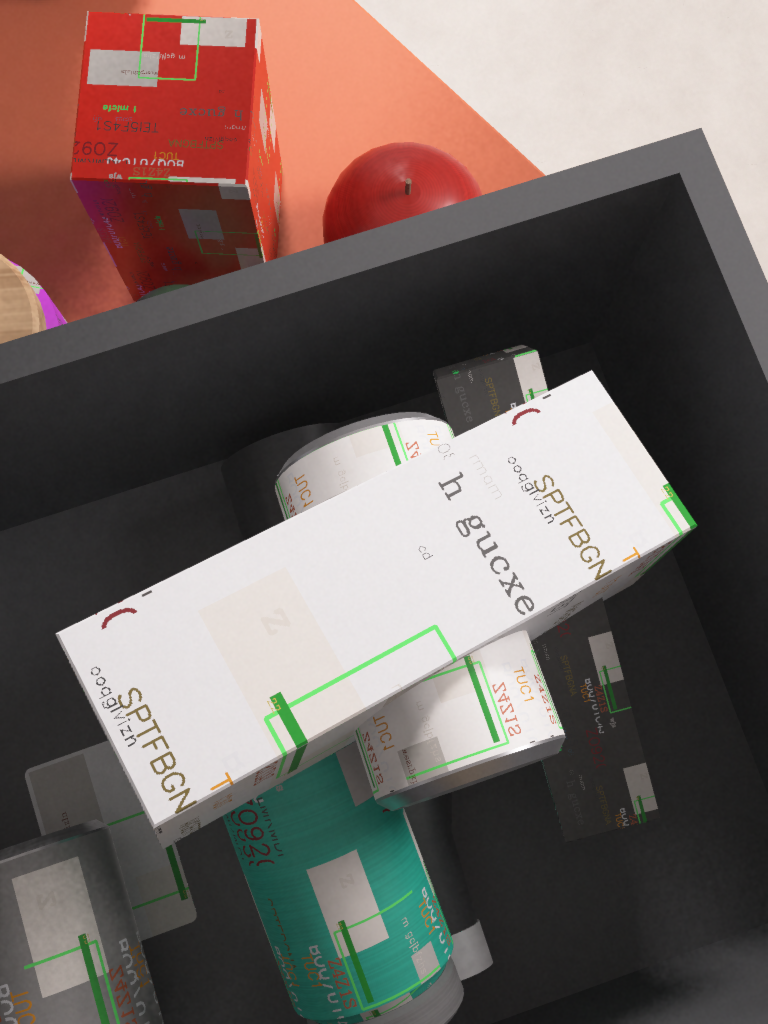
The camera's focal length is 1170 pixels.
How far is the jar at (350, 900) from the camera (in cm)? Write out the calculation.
True size ≈ 6.2 cm
Edge pixels: (266, 932), (427, 872)
Apparent size = √((427 − 266)² + (932 − 872)²) = 172 px
Depth = focal length × true size ÷ apparent size = 1170 × 6.2 ÷ 172 = 42.2 cm
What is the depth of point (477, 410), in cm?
41.7
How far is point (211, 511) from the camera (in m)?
0.544
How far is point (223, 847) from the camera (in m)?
0.513
